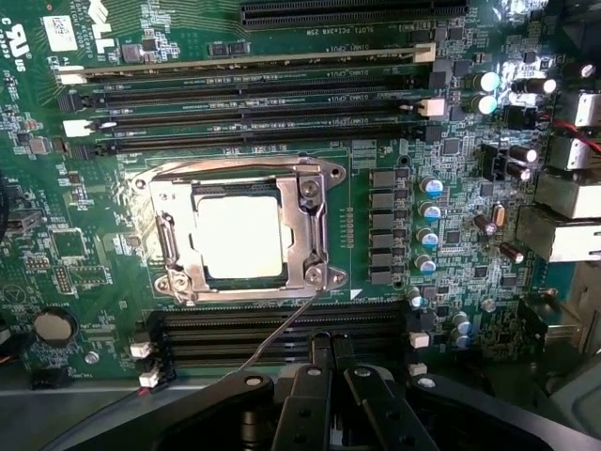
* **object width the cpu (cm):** 4.3
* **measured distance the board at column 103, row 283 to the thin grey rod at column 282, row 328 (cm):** 10.0
